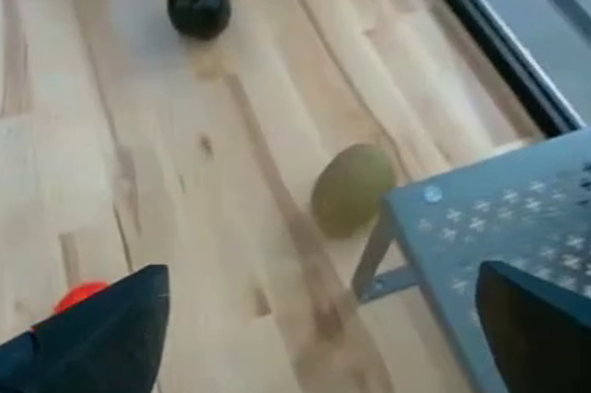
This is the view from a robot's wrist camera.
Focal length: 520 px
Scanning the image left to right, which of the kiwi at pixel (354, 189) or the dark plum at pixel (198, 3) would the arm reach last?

The kiwi.

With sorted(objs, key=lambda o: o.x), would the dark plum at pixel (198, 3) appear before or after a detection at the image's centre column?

Before.

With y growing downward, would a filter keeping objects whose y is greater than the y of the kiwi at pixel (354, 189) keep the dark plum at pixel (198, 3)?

No.

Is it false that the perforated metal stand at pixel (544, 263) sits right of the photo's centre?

No.

